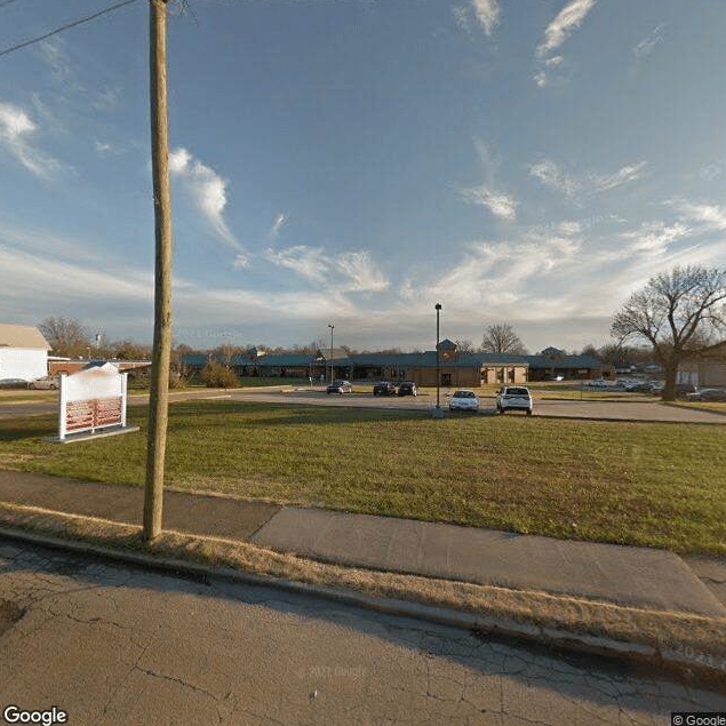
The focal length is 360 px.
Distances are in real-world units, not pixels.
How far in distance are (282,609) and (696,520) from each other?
6.01 metres

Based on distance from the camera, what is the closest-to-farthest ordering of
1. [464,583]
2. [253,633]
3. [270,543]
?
[253,633]
[464,583]
[270,543]

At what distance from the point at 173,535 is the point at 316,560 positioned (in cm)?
194

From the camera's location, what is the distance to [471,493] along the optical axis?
6.40 m

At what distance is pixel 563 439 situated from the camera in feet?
37.0

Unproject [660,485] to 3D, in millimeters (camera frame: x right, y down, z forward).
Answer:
(5722, 2370, 6858)

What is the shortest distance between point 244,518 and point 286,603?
2070mm

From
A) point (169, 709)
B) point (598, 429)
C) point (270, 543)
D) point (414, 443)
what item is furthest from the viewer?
point (598, 429)

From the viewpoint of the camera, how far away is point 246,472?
753 cm

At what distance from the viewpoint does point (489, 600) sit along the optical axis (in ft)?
11.1

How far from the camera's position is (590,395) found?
3613 cm

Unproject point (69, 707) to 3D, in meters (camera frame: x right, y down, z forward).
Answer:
(-1.94, 2.28, 2.34)

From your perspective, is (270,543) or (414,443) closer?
(270,543)

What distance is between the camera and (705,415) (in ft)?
66.1

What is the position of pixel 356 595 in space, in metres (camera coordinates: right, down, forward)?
(-0.07, 2.30, 3.51)

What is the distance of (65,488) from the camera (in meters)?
6.46

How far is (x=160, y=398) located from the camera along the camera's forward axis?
4.40 meters

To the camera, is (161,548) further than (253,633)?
Yes

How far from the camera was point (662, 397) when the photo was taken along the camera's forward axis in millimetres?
34920

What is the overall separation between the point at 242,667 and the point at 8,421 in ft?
58.1

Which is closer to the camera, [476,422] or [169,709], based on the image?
[169,709]

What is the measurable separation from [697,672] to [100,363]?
1514cm

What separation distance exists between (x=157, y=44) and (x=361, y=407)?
18.0 m
